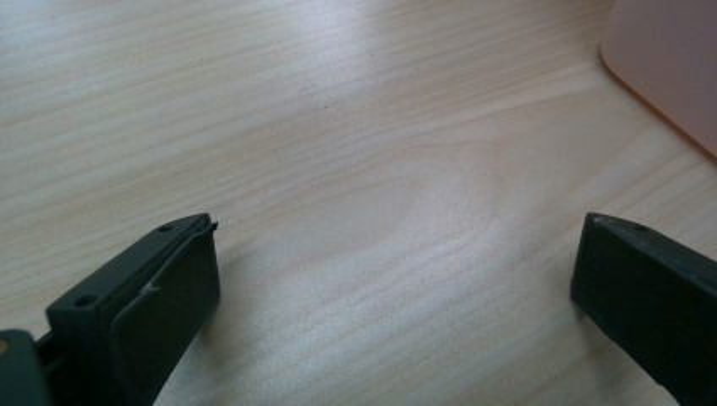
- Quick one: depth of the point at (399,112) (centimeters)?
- 12.5 cm
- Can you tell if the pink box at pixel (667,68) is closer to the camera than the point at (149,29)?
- Yes
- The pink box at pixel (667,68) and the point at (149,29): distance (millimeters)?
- 183 mm
